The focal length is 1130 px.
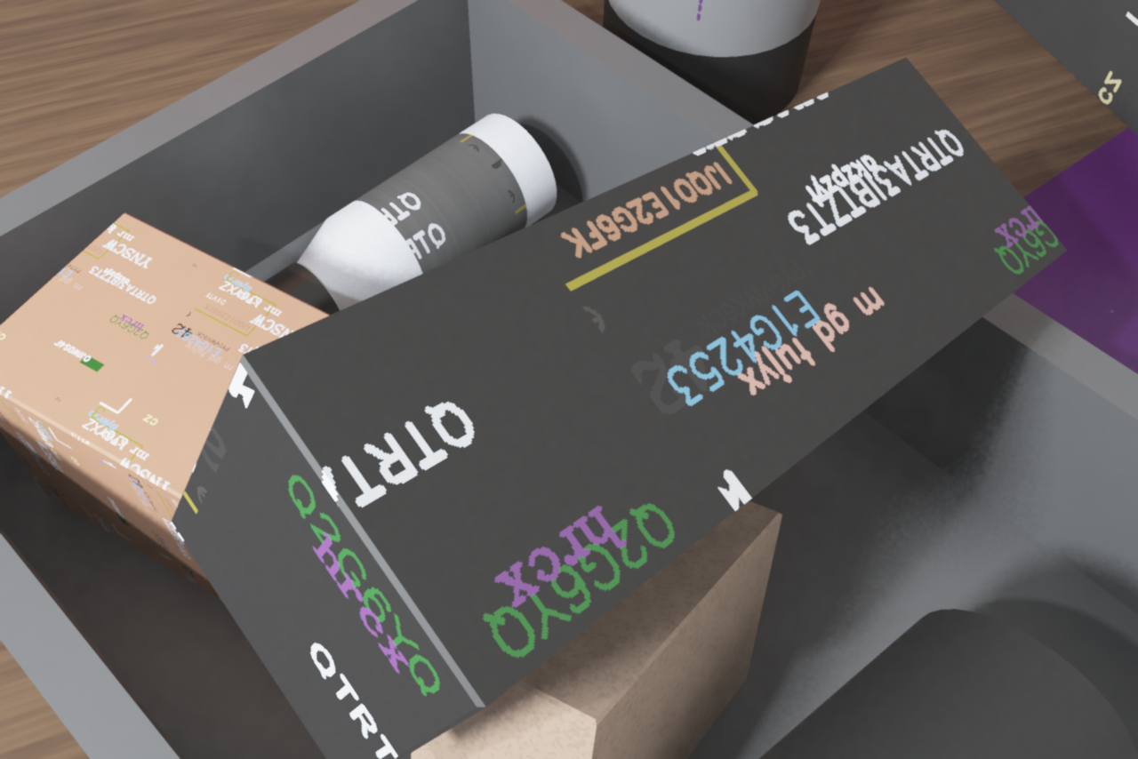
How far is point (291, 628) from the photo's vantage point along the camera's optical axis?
20.6 centimetres

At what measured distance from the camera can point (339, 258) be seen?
375 millimetres

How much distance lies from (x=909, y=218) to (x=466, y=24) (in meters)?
0.221

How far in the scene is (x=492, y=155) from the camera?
1.308ft

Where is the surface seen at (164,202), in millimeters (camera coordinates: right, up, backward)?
(-132, 58, -370)

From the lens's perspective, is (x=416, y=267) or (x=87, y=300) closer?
(x=87, y=300)

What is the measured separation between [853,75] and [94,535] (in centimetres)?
35.8

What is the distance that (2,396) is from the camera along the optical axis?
0.992 ft

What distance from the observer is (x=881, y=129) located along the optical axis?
0.910 feet

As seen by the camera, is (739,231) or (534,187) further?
(534,187)

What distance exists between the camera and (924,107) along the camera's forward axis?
290mm

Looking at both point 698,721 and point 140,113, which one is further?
point 140,113

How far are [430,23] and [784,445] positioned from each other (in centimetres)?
25.9

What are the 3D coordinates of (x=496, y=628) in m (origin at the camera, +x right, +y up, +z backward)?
(-0.011, -0.038, -0.172)

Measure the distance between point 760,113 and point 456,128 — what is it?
12.6 centimetres

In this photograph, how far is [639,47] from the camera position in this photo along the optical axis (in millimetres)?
452

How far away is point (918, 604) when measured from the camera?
1.146 ft
